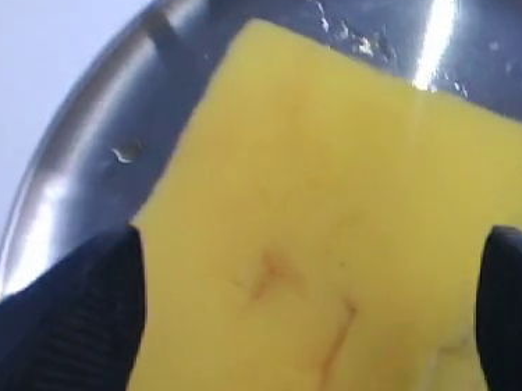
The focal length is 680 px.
For alignment with the plate @ (68, 174), would you move the gripper left or right?
left
Forward gap along the approach axis between gripper tips and the sponge @ (345, 216)? I need it in cm.
5.1 centimetres
Along the gripper's pointing direction, how far is the fingertip plane from the plate @ (68, 174)? I need it in cm.
15.1 centimetres
Could you work out how far sideways the hand needs to shift to line up with the sponge @ (345, 216)? I need it in cm.
right by 1.0 centimetres
